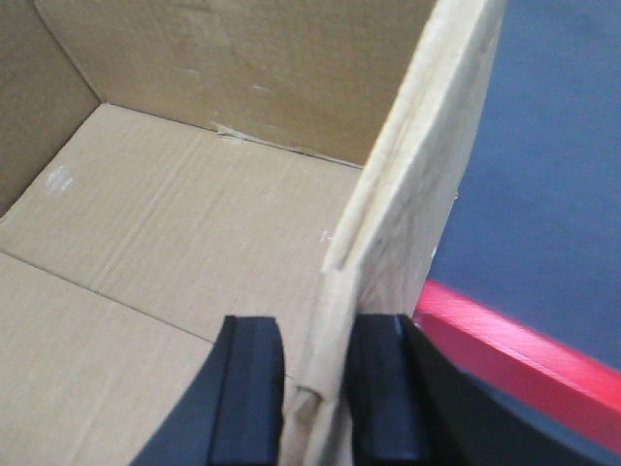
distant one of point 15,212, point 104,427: Point 15,212
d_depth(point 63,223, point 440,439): 27.2 cm
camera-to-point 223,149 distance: 37.4 cm
